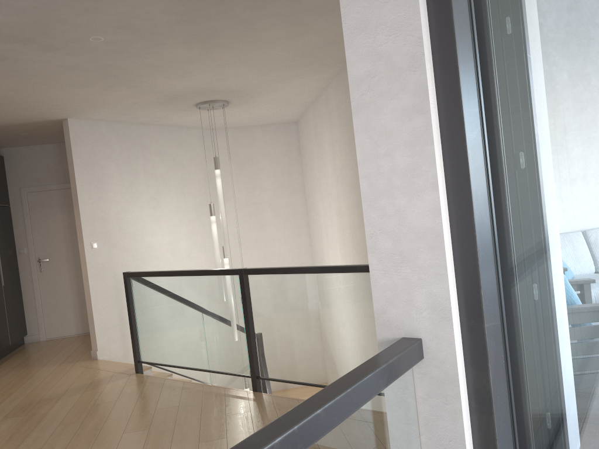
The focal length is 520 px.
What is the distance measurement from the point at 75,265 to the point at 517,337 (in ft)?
23.1

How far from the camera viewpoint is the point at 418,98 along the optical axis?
1180 millimetres

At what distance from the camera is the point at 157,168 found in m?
6.65

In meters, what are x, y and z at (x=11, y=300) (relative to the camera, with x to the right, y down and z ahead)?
(-3.76, 1.00, 6.77)

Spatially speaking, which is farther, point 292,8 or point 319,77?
point 319,77

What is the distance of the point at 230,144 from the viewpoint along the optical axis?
7.57 meters

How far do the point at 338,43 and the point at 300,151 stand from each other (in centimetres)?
358

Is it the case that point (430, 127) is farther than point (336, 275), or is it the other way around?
point (336, 275)

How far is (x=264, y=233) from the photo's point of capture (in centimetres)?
767

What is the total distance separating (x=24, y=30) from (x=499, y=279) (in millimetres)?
3150

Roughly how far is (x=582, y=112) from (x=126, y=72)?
3.87m

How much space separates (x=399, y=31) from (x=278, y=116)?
5970 mm

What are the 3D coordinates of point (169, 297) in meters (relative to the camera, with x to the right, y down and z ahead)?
(-1.19, 0.66, 4.73)

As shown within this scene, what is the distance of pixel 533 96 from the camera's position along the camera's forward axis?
3.92 ft

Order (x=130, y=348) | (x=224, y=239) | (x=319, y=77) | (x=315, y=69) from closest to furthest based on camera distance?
(x=315, y=69)
(x=319, y=77)
(x=224, y=239)
(x=130, y=348)

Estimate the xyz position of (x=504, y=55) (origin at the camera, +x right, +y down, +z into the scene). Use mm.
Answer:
(483, -399, 1222)

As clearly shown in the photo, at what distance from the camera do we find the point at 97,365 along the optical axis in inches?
219

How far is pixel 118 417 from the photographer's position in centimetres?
396

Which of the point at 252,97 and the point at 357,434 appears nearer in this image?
the point at 357,434

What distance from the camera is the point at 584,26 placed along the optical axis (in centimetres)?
112

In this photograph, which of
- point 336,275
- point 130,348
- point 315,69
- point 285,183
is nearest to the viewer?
point 336,275

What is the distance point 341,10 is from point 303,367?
308 centimetres

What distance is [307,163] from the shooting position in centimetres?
725
